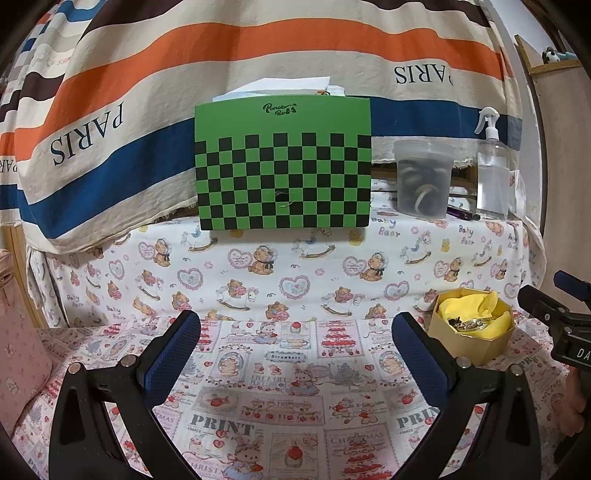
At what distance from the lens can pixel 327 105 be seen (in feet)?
0.592

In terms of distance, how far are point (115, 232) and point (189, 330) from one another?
0.245 metres

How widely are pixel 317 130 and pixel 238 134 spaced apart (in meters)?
0.073

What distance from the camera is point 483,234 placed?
0.806 feet

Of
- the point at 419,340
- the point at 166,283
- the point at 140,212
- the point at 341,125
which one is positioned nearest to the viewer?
the point at 419,340

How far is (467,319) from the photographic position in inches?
9.30

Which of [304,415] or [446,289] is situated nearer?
[304,415]

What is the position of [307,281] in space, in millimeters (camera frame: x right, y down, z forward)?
(16, 41, 266)

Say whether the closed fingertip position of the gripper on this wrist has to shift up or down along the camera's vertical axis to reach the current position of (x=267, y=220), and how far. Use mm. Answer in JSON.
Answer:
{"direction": "up", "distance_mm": 60}

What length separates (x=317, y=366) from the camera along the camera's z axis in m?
0.217

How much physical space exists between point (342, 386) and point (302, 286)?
4.94 inches

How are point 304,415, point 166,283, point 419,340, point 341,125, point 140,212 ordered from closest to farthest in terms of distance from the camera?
point 419,340, point 304,415, point 341,125, point 140,212, point 166,283

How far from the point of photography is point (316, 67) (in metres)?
0.253

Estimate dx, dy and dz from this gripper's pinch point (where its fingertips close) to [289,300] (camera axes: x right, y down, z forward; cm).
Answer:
(-0.6, 3.1, 14.2)

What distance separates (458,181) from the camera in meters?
0.360

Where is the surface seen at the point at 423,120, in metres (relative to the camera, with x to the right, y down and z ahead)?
(0.212, -0.207, 0.285)

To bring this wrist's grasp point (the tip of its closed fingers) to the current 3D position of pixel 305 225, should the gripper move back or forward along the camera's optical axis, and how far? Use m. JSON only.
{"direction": "forward", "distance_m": 0.090}

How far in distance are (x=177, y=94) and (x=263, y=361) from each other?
32.7 cm

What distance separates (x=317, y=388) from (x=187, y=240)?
21.6cm

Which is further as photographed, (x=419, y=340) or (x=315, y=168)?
(x=315, y=168)

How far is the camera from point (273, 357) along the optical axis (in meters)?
0.227

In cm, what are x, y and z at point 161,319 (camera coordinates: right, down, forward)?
(-19.4, 10.7, 27.8)

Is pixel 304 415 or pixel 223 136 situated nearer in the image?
pixel 304 415

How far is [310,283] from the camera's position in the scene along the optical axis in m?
0.267

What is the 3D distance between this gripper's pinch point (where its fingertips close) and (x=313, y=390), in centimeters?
11.7

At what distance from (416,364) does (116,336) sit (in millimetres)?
370

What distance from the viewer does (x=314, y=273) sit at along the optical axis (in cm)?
26.2
